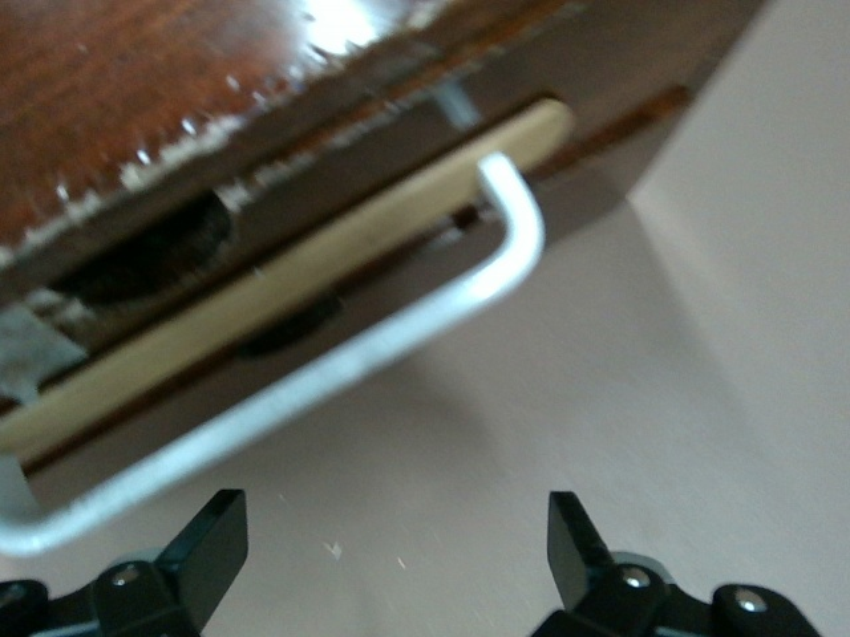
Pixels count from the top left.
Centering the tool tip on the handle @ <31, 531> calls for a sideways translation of 8.8 cm to the left.
